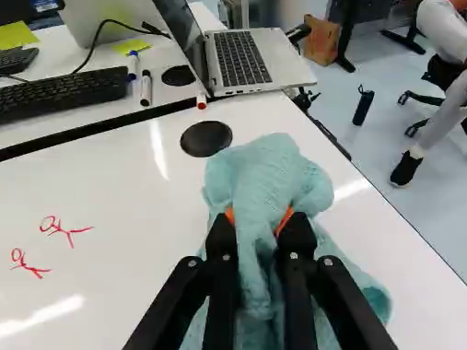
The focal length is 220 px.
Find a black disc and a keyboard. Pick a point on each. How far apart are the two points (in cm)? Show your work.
Black disc: at (205, 137), depth ≈ 38.2 cm
Keyboard: at (242, 65), depth ≈ 50.4 cm
Gap in the image plane ≈ 19.0 cm
Depth gap = 50.4 - 38.2 = 12.2 cm
Distance = sqrt(gap in the image plane^2 + depth gap^2) = sqrt(19.0^2 + 12.2^2) = 22.6 cm
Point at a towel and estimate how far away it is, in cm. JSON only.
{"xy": [259, 178], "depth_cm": 13.2}
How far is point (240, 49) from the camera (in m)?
0.555
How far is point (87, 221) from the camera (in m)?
0.288
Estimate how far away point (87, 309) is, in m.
0.225
